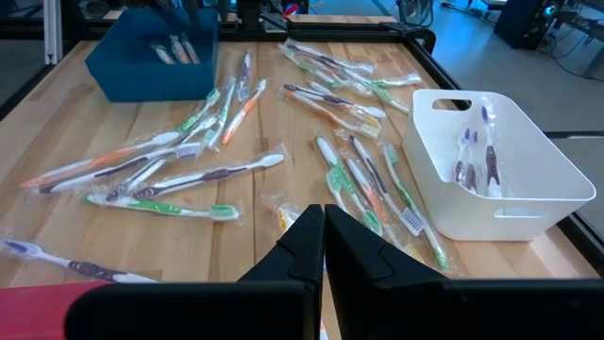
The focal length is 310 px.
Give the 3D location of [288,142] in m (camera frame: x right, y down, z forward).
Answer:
(-0.016, -0.038, 0.441)

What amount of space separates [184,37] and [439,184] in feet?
1.941

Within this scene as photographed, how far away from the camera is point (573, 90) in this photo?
92.03 inches

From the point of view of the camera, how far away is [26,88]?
0.504 m

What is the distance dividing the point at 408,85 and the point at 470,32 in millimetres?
3215

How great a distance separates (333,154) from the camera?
0.418m

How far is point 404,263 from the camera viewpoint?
65mm

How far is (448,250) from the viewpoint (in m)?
0.325

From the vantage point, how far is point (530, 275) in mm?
310

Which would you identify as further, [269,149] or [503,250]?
[269,149]

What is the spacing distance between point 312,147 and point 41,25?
2.192 ft

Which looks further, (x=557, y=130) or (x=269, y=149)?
(x=557, y=130)

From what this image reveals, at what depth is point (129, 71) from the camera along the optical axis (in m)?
0.454

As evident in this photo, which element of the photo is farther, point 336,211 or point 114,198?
point 114,198

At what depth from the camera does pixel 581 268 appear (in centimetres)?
32.0

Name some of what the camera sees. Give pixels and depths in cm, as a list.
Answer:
- white bin (490, 161): 38.6 cm

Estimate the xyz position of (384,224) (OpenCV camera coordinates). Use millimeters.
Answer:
(94, 61, 338)

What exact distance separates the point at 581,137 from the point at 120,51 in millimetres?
2518
